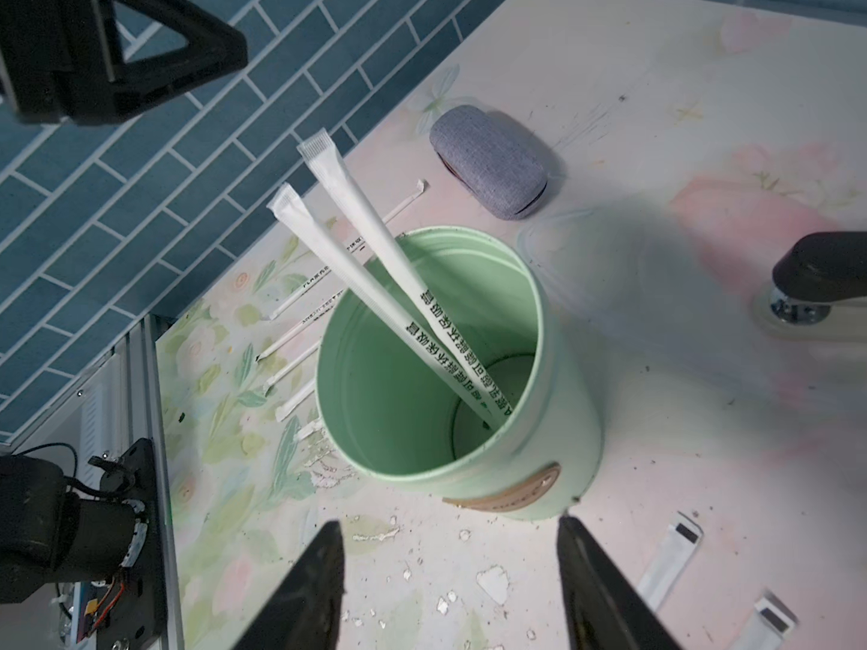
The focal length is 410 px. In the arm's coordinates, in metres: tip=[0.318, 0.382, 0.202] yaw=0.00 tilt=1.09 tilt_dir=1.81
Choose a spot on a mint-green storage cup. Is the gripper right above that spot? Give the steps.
Mint-green storage cup: pixel (555, 426)
Going straight down, the gripper lands at: (575, 565)
Offset right in the image: about 0.018 m, ignoring height (the point only appears left of the landing spot because of the viewpoint)
Offset up in the image: about 0.043 m
Image right, in the arm's axes = (cos(yaw), sin(yaw)) = (cos(0.00), sin(0.00)) = (1.000, 0.000)
Image up, in the arm's axes = (-sin(yaw), cos(yaw)) = (0.000, 1.000)
Move = offset right * image right + offset up * image up = 0.018 * (1.000, 0.000) + 0.043 * (0.000, 1.000) = (0.018, 0.043) m
Goal = tip + move = (0.318, 0.382) + (0.018, 0.043) = (0.336, 0.425) m
Distance to move = sqrt(0.018^2 + 0.043^2) = 0.047 m
Lined up (within 0.02 m)? 0.047 >= 0.02, so no
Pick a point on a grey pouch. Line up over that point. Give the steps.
Grey pouch: pixel (491, 161)
Going straight down, the gripper lands at: (575, 565)
Offset right in the image: about -0.017 m
Offset up in the image: about 0.295 m
Image right, in the arm's axes = (cos(yaw), sin(yaw)) = (cos(0.00), sin(0.00)) = (1.000, 0.000)
Image up, in the arm's axes = (-sin(yaw), cos(yaw)) = (0.000, 1.000)
Move = offset right * image right + offset up * image up = -0.017 * (1.000, 0.000) + 0.295 * (0.000, 1.000) = (-0.017, 0.295) m
Goal = tip + move = (0.318, 0.382) + (-0.017, 0.295) = (0.301, 0.677) m
Distance to move = sqrt((-0.017)^2 + 0.295^2) = 0.295 m
Lined up before moving (within 0.02 m)? 0.295 >= 0.02, so no
